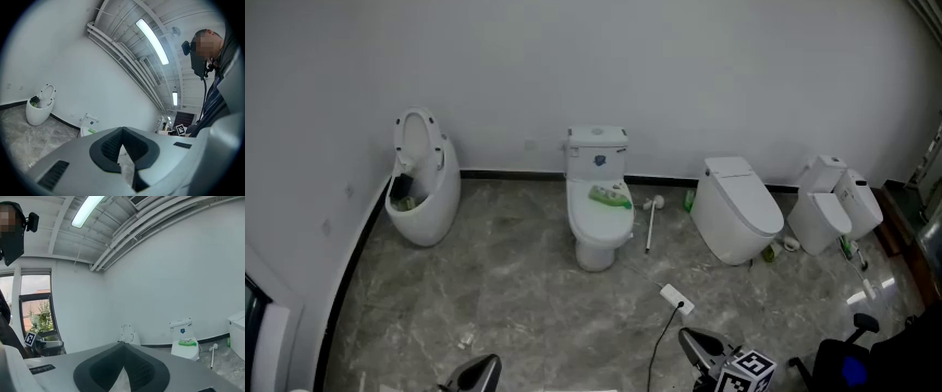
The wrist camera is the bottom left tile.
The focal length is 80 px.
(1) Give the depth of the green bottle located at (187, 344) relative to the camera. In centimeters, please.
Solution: Its depth is about 90.1 centimeters.
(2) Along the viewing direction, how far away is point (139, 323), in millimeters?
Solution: 2296 millimeters or so.
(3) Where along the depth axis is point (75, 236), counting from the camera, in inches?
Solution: Roughly 73.5 inches.
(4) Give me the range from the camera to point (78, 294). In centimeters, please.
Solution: Its depth is about 236.8 centimeters.
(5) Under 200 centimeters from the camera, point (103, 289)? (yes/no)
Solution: No.
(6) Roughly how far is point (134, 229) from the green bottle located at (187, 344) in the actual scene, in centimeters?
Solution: 285.1 centimeters or so.
